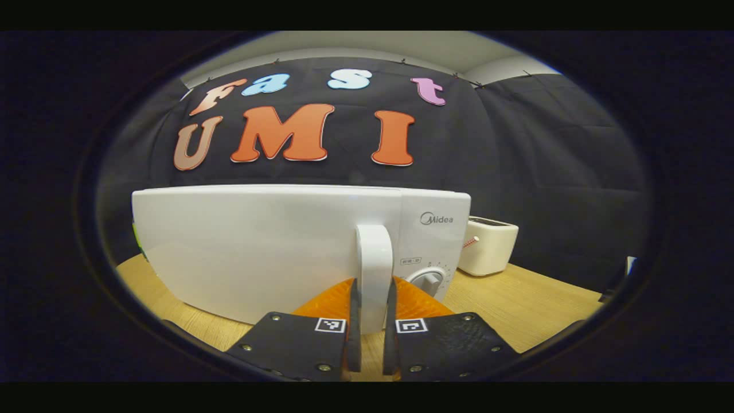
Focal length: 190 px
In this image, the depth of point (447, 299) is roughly 10.5 inches.
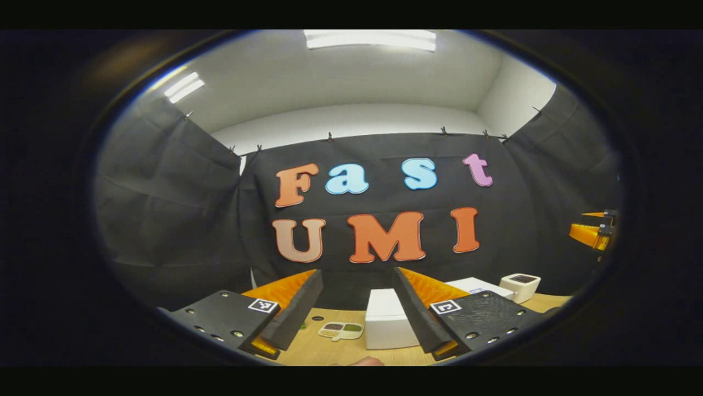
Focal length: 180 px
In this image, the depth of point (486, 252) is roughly 22.9 inches.
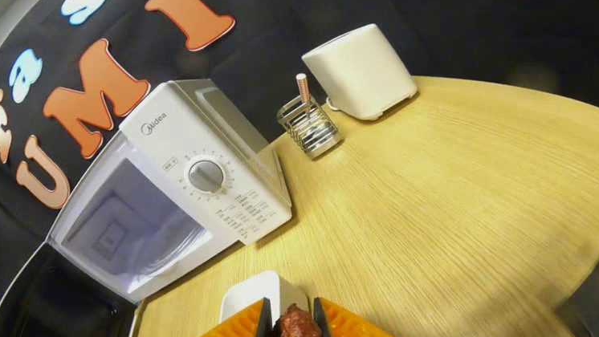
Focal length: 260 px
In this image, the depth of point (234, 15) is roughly 22.0 inches.
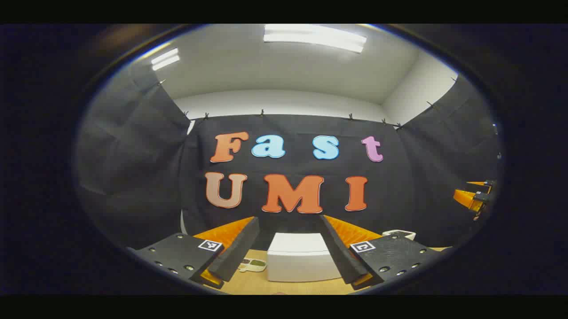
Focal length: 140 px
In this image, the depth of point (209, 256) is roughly 2.1 inches.
